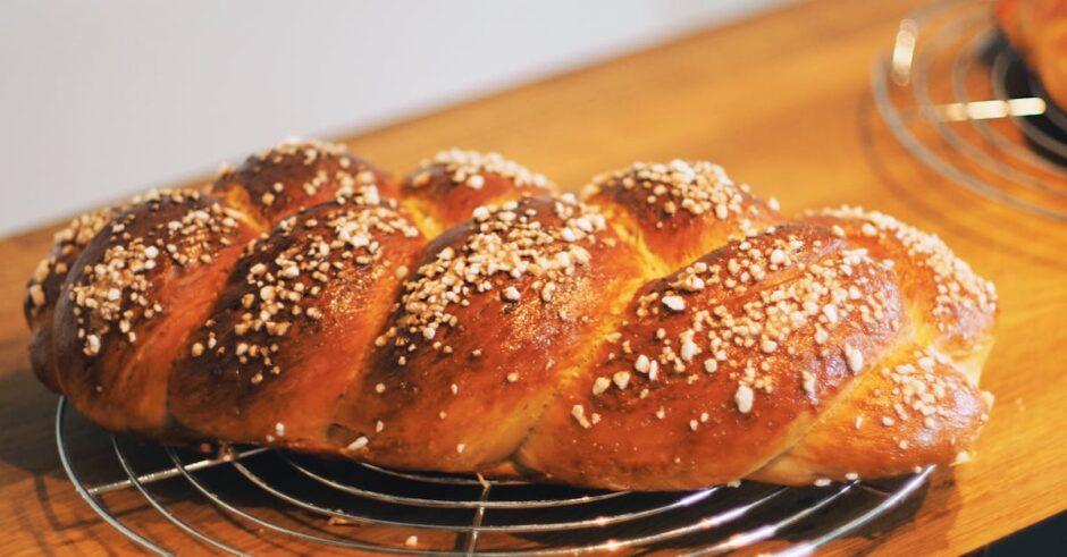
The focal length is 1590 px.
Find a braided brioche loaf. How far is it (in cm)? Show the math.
Position in the image: (517, 326)
Endpoints: (33, 298), (986, 353)
Apparent span = sqrt((986 - 33)^2 + (353 - 298)^2) = 955 px
True span ≈ 32.0 cm
Depth = focal length * true span / apparent span = 1590 * 32.0 / 955 = 53.3 cm
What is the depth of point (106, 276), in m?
0.552
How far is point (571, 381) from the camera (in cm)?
52.2
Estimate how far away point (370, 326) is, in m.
0.537
